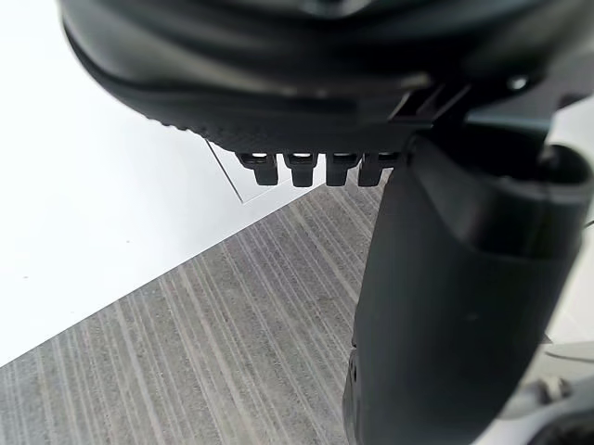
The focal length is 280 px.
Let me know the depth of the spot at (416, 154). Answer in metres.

0.05 metres

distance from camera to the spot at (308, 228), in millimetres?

688 millimetres

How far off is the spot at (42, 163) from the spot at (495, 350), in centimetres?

55 centimetres

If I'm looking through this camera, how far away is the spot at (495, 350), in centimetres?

5 centimetres

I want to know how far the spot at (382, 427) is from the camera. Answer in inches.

3 inches

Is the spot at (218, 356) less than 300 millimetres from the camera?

No

